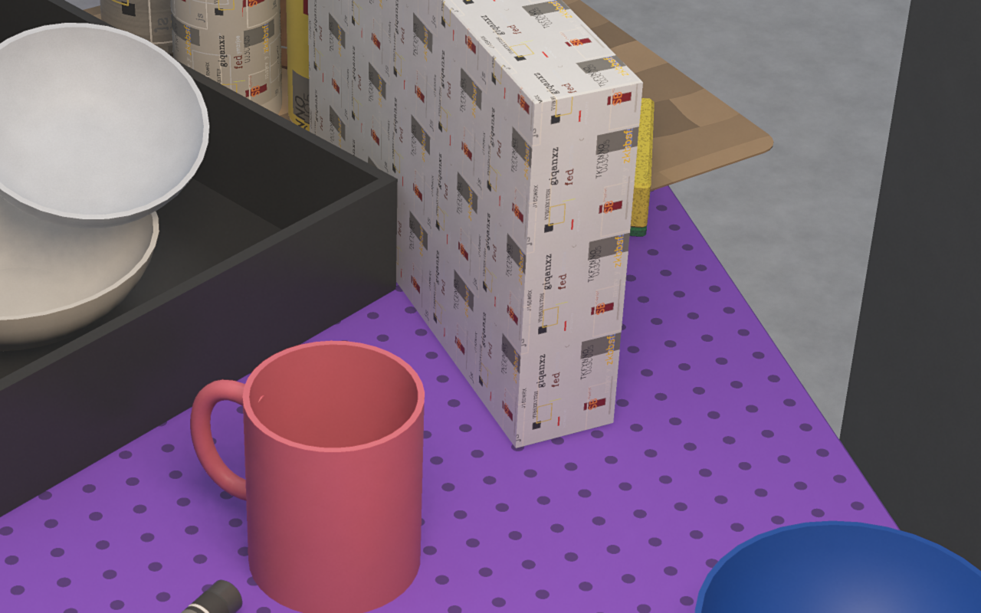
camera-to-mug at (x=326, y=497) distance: 1.025 m.
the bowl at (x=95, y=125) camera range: 1.282 m.
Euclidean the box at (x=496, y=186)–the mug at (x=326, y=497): 0.191 m.
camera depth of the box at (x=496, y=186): 1.119 m.
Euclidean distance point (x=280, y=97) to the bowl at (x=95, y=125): 0.187 m.
